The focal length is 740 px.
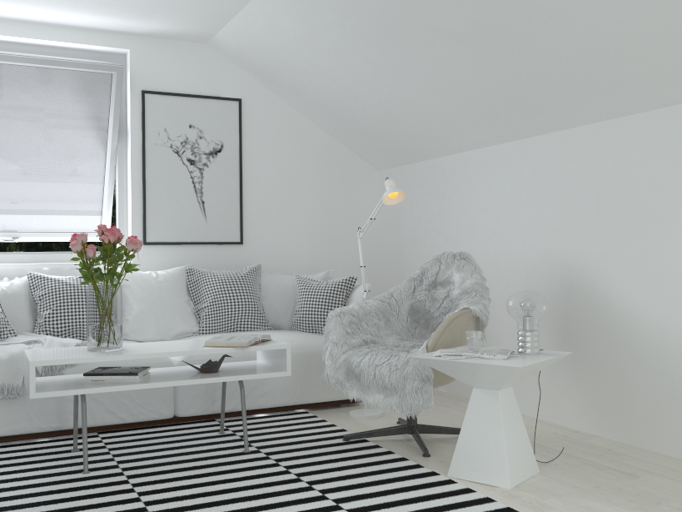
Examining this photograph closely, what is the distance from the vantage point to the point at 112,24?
15.9 feet

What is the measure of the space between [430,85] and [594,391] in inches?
76.1

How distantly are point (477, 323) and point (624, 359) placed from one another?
0.78m

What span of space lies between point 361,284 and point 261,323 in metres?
0.71

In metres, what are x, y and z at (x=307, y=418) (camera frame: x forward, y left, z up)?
(4.33, 0.19, -0.95)

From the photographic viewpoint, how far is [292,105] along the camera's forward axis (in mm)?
5573

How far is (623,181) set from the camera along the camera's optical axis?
144 inches

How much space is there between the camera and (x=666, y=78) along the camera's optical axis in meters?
3.25

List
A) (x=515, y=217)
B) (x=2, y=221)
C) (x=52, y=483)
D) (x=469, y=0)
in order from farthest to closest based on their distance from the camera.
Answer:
(x=2, y=221)
(x=515, y=217)
(x=469, y=0)
(x=52, y=483)

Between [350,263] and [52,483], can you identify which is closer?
[52,483]

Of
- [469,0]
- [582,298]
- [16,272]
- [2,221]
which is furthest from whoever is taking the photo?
[2,221]

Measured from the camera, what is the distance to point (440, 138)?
4.87 m

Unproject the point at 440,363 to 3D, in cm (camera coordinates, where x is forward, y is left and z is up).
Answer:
(309, -42, -45)

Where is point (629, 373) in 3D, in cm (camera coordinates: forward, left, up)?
(365, -142, -58)

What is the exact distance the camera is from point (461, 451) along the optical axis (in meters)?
3.15

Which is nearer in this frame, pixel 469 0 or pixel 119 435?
pixel 469 0

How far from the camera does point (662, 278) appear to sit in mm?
3468

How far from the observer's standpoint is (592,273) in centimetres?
386

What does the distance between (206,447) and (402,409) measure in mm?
1013

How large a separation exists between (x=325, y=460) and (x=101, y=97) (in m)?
3.00

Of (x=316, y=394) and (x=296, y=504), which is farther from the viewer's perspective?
(x=316, y=394)

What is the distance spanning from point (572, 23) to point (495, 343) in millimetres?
2086

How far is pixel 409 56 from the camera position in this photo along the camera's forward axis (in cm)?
413
